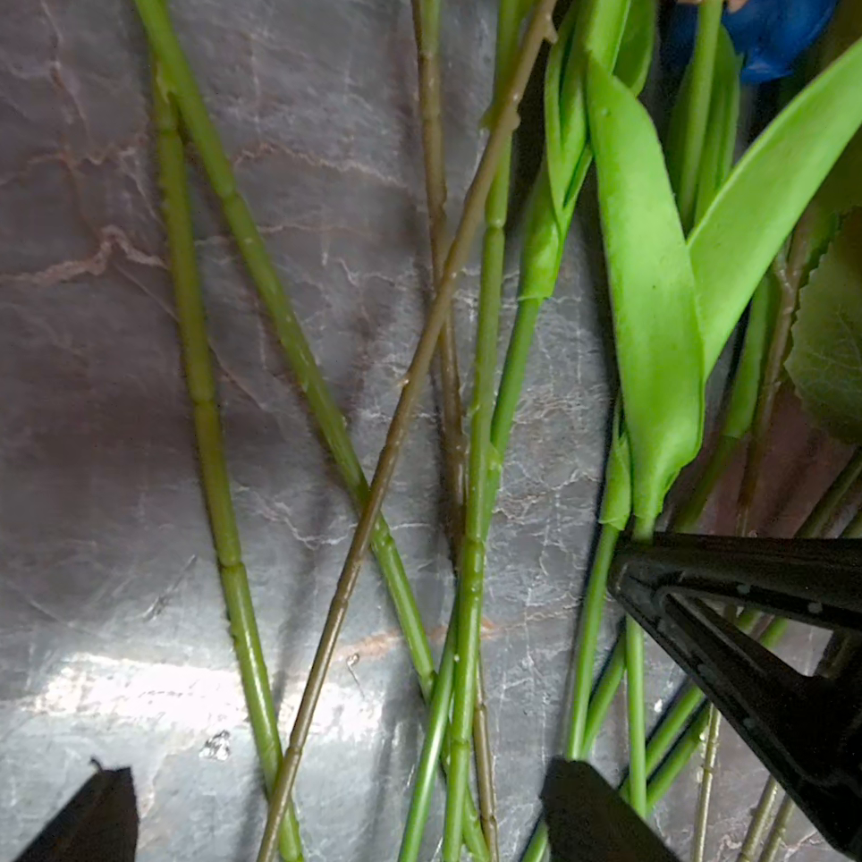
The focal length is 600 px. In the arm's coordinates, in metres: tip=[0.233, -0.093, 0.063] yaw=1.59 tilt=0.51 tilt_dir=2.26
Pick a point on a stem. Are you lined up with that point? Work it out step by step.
Stem: at (316, 679)
Where the gripper would land: (255, 652)
Offset right in the picture: about 0.013 m
Offset up in the picture: about -0.006 m
Picture right, in the arm's axes = (cos(yaw), sin(yaw)) = (cos(1.59), sin(1.59)) = (-0.019, 1.000)
Picture up, in the arm's axes = (-sin(yaw), cos(yaw)) = (-1.000, -0.019)
Move = offset right * picture right + offset up * picture up = 0.013 * (-0.019, 1.000) + (-0.006) * (-1.000, -0.019) = (0.006, 0.013) m
Goal = tip + move = (0.233, -0.093) + (0.006, 0.013) = (0.239, -0.080) m
Length of the move = sqrt(0.006^2 + 0.013^2) = 0.014 m
Lined up (within 0.02 m)? 0.014 < 0.02, so yes
